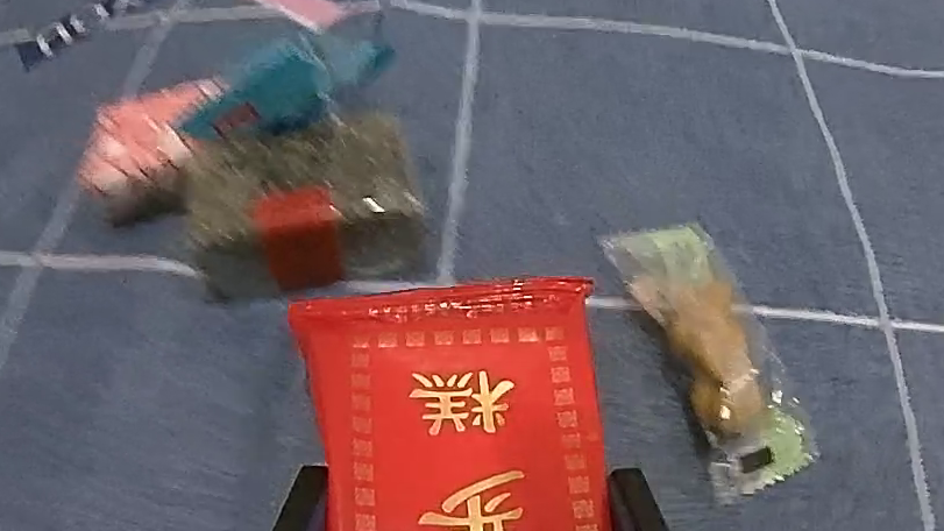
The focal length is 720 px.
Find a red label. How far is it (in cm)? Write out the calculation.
Pixel: (306, 218)
Endpoints: (260, 247), (341, 231)
Size in pixels = √((341 - 260)² + (247 - 231)²) = 83 px
Actual size ≈ 2.0 cm
Depth = focal length × actual size / size in pixels = 720 × 2.0 / 83 = 17.3 cm
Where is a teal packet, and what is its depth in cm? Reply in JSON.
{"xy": [289, 84], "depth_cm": 17.1}
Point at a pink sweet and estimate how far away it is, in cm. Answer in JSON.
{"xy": [137, 142], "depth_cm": 18.4}
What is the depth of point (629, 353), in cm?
17.4
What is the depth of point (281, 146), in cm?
17.8
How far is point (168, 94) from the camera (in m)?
0.193
